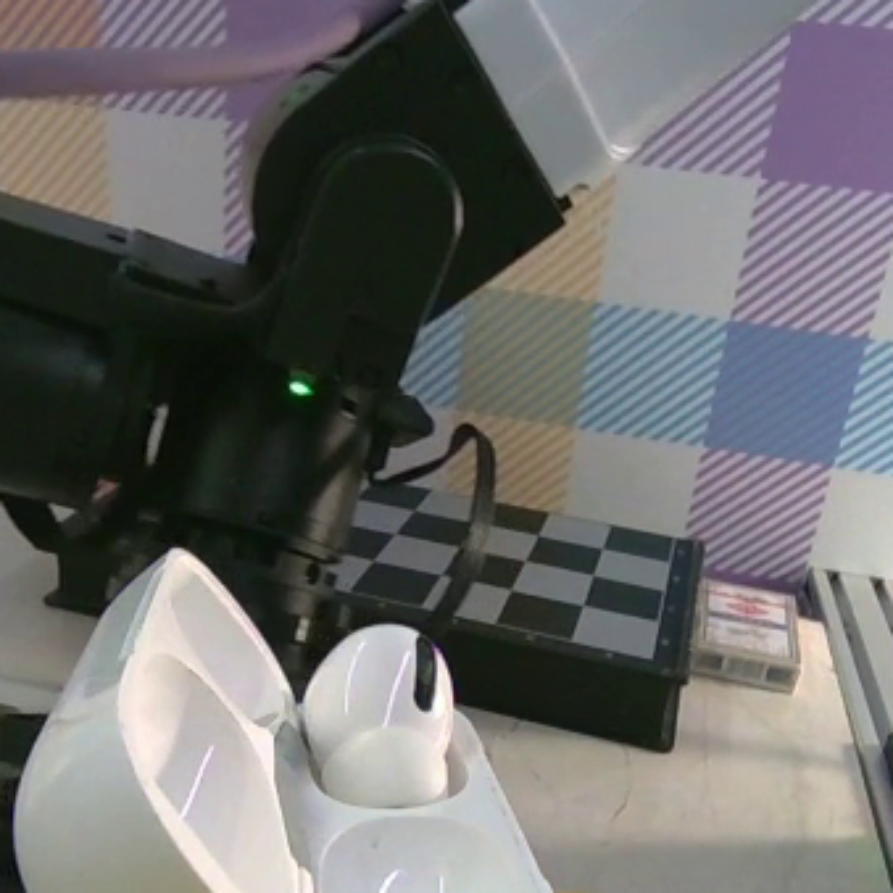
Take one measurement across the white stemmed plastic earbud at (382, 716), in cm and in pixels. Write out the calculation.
Real size ~ 1.4 cm
Edge pixels: (304, 716), (451, 716)
Apparent size = 451 - 304 = 147 px
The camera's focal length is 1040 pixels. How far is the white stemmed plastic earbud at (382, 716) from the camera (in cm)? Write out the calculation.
Depth = focal length * real size / apparent size = 1040 * 1.4 / 147 = 9.9 cm
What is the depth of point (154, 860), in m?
0.061
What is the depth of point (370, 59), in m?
0.216
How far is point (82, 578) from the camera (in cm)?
57.7
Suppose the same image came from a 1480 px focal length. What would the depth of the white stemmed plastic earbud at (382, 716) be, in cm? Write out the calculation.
Depth = focal length * real size / apparent size = 1480 * 1.4 / 147 = 14.1 cm
